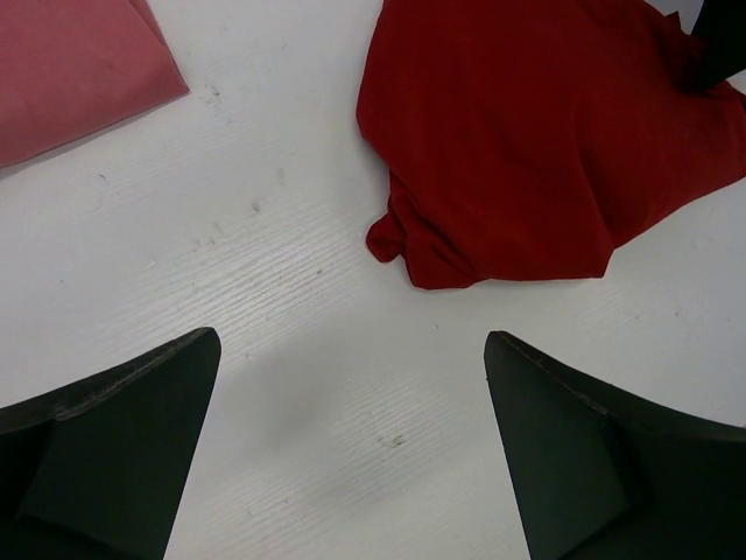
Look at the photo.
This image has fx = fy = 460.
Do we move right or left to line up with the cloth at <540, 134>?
right

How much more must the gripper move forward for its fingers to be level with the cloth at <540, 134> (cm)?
17.5

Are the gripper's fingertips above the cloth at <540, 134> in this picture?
no

